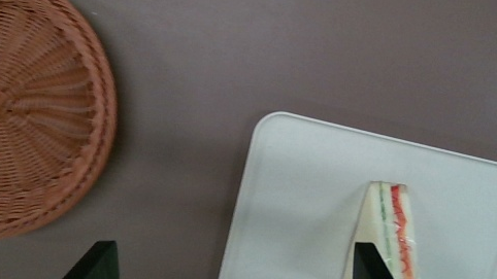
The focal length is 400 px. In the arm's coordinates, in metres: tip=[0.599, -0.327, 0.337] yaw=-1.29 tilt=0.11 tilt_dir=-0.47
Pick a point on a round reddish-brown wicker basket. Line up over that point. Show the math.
Round reddish-brown wicker basket: pixel (26, 104)
Where the gripper would land: (237, 139)
Gap right in the picture ≈ -0.238 m
Gap up in the picture ≈ 0.047 m
Picture right, in the arm's axes = (cos(yaw), sin(yaw)) = (cos(-1.29), sin(-1.29)) = (0.277, -0.961)
Picture up, in the arm's axes = (-sin(yaw), cos(yaw)) = (0.961, 0.277)
Move = gap right * picture right + gap up * picture up = -0.238 * (0.277, -0.961) + 0.047 * (0.961, 0.277) = (-0.021, 0.242) m
New position = tip + move = (0.599, -0.327) + (-0.021, 0.242) = (0.578, -0.085) m
Length of the move = sqrt((-0.021)^2 + 0.242^2) = 0.243 m
Lined up before moving (within 0.02 m)? 0.243 >= 0.02, so no
